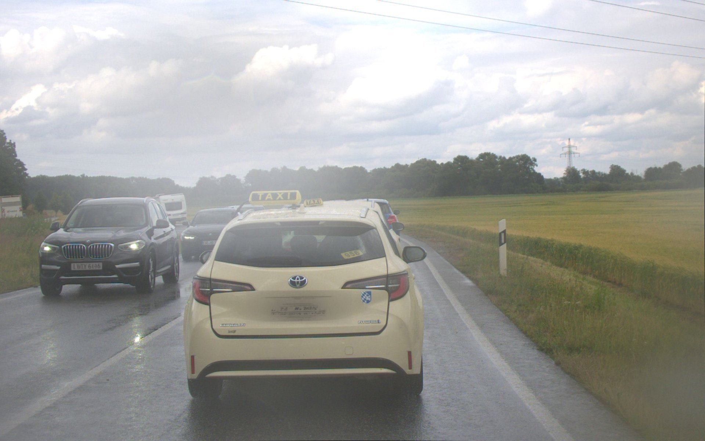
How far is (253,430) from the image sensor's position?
8.39 meters

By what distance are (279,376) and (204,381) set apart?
27.6 inches

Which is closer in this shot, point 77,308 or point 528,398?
point 528,398

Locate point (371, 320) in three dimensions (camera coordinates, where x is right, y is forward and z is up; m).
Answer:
(0.15, 8.40, -0.69)

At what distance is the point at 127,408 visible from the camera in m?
8.95

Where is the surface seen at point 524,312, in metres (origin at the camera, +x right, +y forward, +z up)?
(2.20, 15.81, -1.21)

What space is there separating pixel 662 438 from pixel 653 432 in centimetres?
18

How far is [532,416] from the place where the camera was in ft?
28.3

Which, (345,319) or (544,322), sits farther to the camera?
(544,322)

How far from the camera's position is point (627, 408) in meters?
8.91

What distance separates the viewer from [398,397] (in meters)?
8.96

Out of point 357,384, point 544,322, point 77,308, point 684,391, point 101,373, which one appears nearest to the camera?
point 357,384

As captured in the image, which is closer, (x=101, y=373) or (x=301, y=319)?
(x=301, y=319)

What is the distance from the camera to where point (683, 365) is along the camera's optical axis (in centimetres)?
1044

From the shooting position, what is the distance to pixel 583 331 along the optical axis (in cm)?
1288

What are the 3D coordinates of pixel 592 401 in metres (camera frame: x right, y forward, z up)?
(1.82, 9.45, -1.38)

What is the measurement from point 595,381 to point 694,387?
84 centimetres

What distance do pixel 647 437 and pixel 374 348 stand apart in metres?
1.84

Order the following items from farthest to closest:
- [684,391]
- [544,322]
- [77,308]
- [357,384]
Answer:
[77,308] > [544,322] > [684,391] > [357,384]

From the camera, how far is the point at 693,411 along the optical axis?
8747 mm

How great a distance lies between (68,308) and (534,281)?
24.4 feet

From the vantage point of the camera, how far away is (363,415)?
8.76 m

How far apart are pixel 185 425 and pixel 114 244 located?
522 inches
